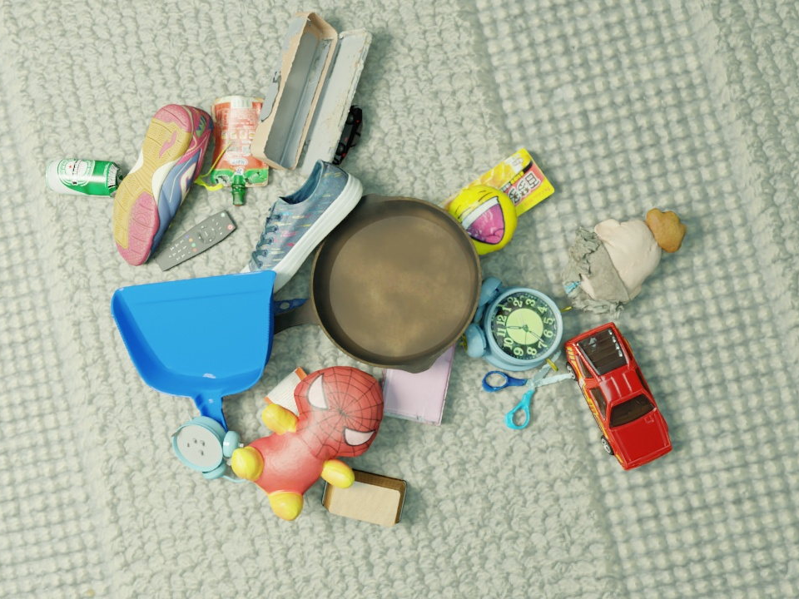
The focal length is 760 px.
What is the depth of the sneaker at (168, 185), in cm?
108.2
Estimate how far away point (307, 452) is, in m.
0.953
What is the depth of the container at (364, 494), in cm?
103.9
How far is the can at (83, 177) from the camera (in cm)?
110.4
